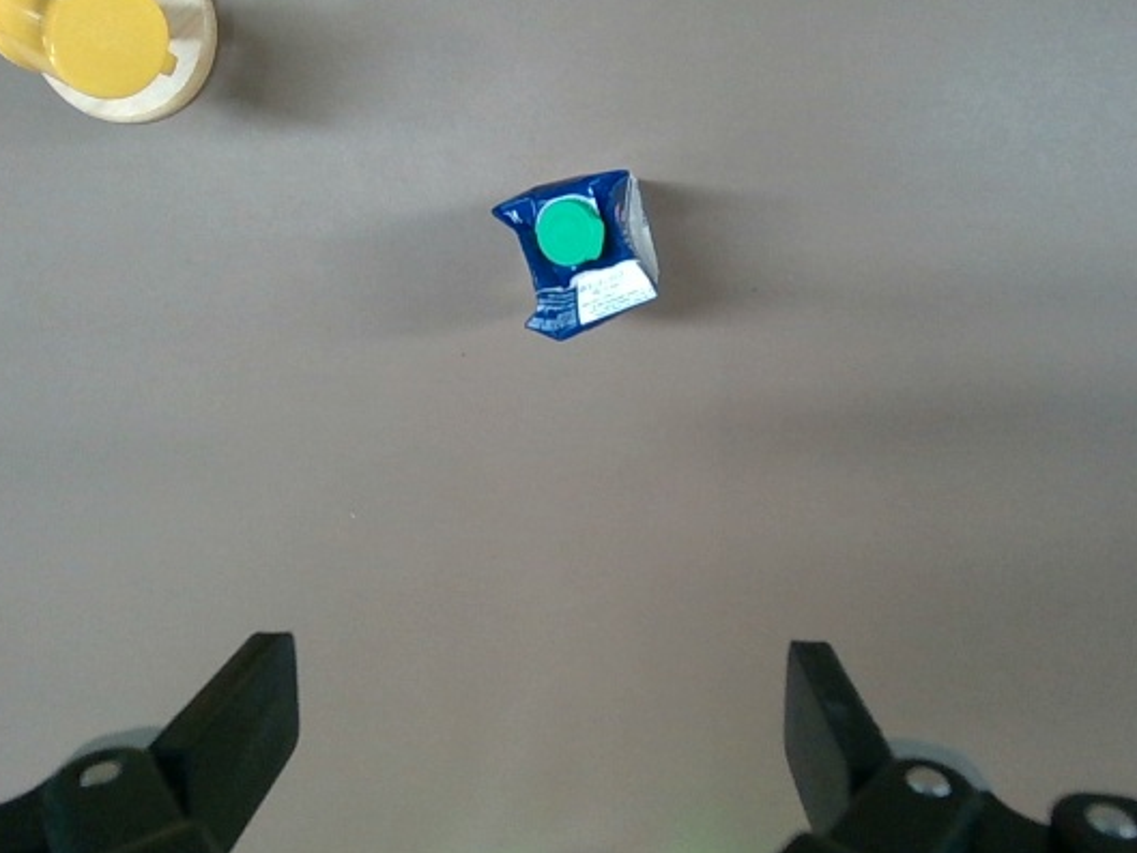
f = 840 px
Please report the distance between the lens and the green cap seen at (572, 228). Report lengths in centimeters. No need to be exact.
39 centimeters

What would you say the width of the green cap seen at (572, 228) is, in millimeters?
32 millimeters

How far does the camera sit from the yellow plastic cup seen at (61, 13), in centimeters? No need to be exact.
42 centimeters

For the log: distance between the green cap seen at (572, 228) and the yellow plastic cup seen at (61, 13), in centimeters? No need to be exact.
29 centimeters

